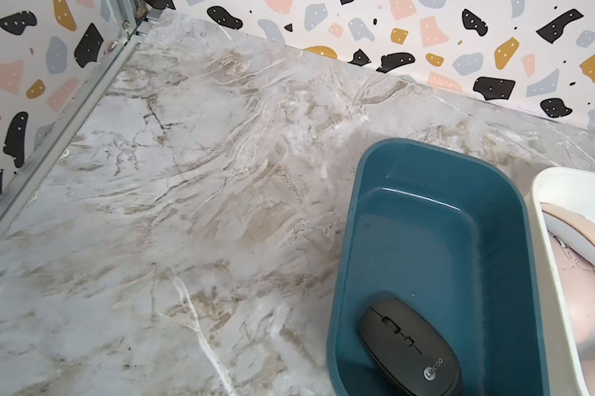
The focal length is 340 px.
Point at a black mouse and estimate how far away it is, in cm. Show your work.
Pixel: (407, 347)
Edge pixels: (386, 375), (440, 336)
Span in the image = √((440 − 386)² + (375 − 336)²) = 67 px
Real span ≈ 5.6 cm
Depth = focal length × real span ÷ span in the image = 340 × 5.6 ÷ 67 = 28.4 cm
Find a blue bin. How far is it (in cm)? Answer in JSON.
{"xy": [438, 233], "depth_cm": 36.2}
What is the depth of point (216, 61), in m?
0.431
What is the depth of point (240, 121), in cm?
39.4
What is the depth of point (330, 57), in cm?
46.5
